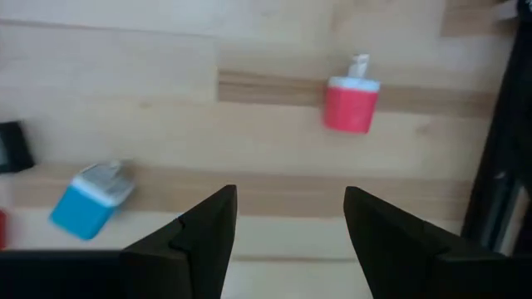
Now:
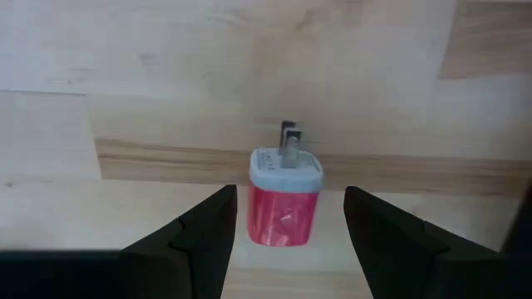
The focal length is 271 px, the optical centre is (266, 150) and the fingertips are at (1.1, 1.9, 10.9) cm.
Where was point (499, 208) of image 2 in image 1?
[477, 126]
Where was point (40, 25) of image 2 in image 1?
out of view
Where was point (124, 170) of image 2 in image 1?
[234, 94]
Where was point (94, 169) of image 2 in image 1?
[212, 94]
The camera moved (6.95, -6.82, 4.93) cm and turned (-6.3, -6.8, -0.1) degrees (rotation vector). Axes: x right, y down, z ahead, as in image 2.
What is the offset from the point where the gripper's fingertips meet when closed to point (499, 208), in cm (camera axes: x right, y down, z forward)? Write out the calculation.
In image 1: (477, 126)
Lens distortion: small
Corrected for the turn = (477, 126) rotated by (6.3, 6.8, 0.1) degrees = (539, 92)
Shift in y = 92 - 208 = -116 px
Pixels from centre = 92 - 150 = -58 px
Depth = (focal length × move down - pixels from centre × move ahead) / shift = (271 × (-6.82) - (-58) × 4.93) / (-116) = (-1848.22 - (-285.94)) / (-116) = -1562.28 / (-116) = 13.5 cm
Right of the camera ≈ 11.8 cm
Down from the camera ≈ 2.9 cm
From the fingertips = (right, down, depth) - fingertips = (11.8, 2.9, 13.5) - (1.1, 1.9, 10.9) = (10.7, 1.0, 2.6) cm
Would closing now pinch that exact spot? no
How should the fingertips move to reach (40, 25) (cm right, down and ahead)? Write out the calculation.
In image 1: out of view, so can't triangulate
Estimated depth ≈ 10.7 cm
Right of the camera ≈ -9.1 cm
Down from the camera ≈ -5.0 cm
From the fingertips = (right, down, depth) - fingertips = (-9.1, -5.0, 10.7) - (1.1, 1.9, 10.9) = (-10.2, -6.9, -0.2) cm
Would closing now pinch that exact spot? no
